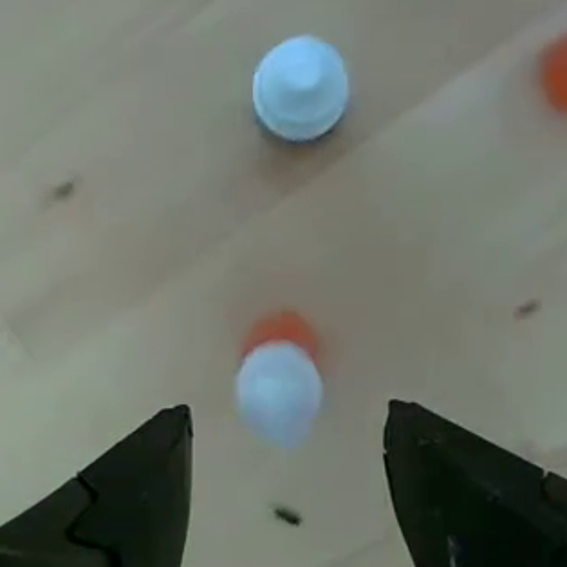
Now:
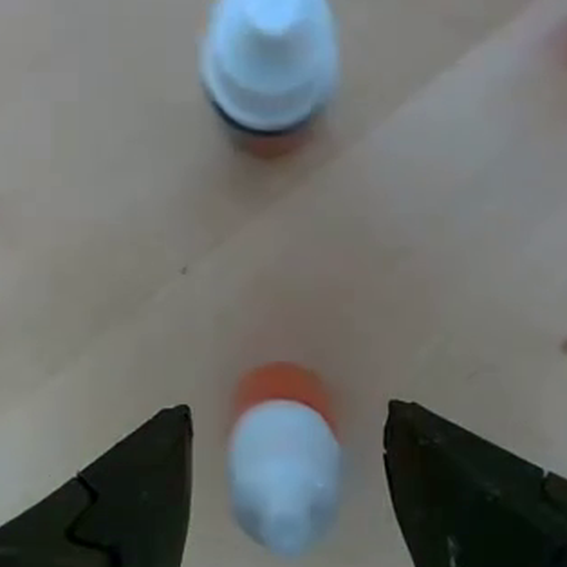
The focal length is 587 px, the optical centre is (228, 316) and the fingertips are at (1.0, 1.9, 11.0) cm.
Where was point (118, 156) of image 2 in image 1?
[177, 147]
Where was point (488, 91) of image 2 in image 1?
[470, 109]
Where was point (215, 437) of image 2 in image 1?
[234, 367]
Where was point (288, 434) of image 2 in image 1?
[288, 360]
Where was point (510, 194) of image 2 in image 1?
[482, 191]
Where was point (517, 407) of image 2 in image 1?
[473, 359]
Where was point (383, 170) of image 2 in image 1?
[384, 167]
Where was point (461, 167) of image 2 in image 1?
[445, 168]
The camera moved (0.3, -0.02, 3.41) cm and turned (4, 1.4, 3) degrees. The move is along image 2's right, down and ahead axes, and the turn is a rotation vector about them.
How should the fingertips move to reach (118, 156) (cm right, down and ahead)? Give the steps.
In image 1: (177, 147)
Lens distortion: small
With the camera's turn undone = (177, 147) rotated by (-4, -1.4, -3) degrees = (156, 193)
Parallax in x = 156 - 118 = 38 px
Pixels from centre = 156 - 228 = -72 px
Depth = (focal length * move right - pixels from centre * move ahead) / parallax = (587 * 0.3 - (-72) * 3.41) / 38 = (176.1 - (-245.52)) / 38 = 421.62 / 38 = 11.1 cm
Right of the camera = (x - centre x) * depth / focal length = (118 - 228) * 11.1 / 587 = -2.1 cm
Down from the camera = (y - centre y) * depth / focal length = (156 - 316) * 11.1 / 587 = -3.0 cm
From the fingertips = (right, down, depth) - fingertips = (-2.1, -3.0, 11.1) - (1.0, 1.9, 11.0) = (-3.1, -4.9, 0.1) cm
If I closed now, would that point be between the fingertips? no
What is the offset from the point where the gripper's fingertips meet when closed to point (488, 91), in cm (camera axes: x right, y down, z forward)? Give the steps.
In image 1: (470, 109)
Lens distortion: small
With the camera's turn undone = (470, 109) rotated by (-4, -1.4, -3) degrees = (439, 144)
Parallax in y = 144 - 91 = 53 px
Pixels from centre = 144 - 316 = -172 px
Depth = (focal length * move down - pixels from centre * move ahead) / parallax = (587 * (-0.02) - (-172) * 3.41) / 53 = (-11.74 - (-586.52)) / 53 = 574.78 / 53 = 10.8 cm
Right of the camera = (x - centre x) * depth / focal length = (488 - 228) * 10.8 / 587 = 4.8 cm
Down from the camera = (y - centre y) * depth / focal length = (91 - 316) * 10.8 / 587 = -4.1 cm
From the fingertips = (right, down, depth) - fingertips = (4.8, -4.1, 10.8) - (1.0, 1.9, 11.0) = (3.8, -6.0, -0.2) cm
If I closed now, would that point be between the fingertips? no
